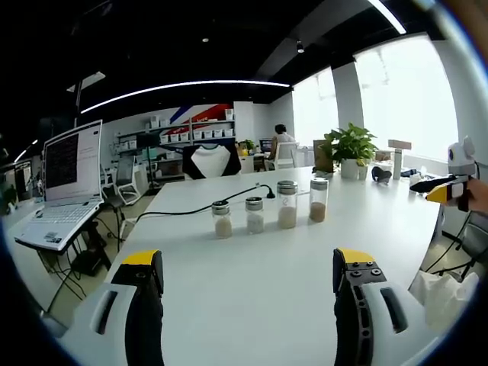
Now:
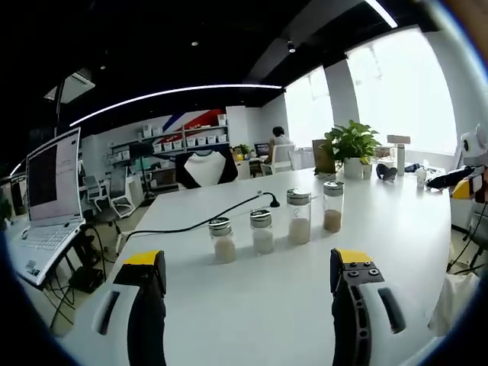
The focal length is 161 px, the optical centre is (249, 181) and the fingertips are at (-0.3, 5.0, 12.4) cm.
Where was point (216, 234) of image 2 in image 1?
[217, 213]
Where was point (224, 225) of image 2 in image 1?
[224, 206]
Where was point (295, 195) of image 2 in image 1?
[284, 185]
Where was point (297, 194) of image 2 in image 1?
[286, 184]
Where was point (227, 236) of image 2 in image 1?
[226, 216]
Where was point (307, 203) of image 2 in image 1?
[294, 193]
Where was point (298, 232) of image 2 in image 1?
[286, 218]
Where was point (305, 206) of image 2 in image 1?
[292, 196]
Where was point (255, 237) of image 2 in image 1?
[248, 219]
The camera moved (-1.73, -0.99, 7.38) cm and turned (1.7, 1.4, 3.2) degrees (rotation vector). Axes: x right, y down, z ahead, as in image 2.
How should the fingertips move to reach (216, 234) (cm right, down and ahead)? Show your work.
Match in image 1: (217, 213)
Lens distortion: too large to triangulate
Estimated depth: about 28.4 cm
Right of the camera: about -6.0 cm
Down from the camera: about 9.9 cm
Offset = (right, down, depth) - fingertips = (-6.0, 9.9, 28.4) - (-0.3, 5.0, 12.4) = (-5.7, 4.9, 16.0) cm
Between the fingers? no
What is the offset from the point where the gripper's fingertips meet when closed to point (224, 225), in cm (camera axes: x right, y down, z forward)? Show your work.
Match in image 1: (224, 206)
Lens distortion: too large to triangulate
Estimated depth: about 28.6 cm
Right of the camera: about -4.6 cm
Down from the camera: about 8.2 cm
Offset = (right, down, depth) - fingertips = (-4.6, 8.2, 28.6) - (-0.3, 5.0, 12.4) = (-4.3, 3.2, 16.2) cm
Between the fingers? no
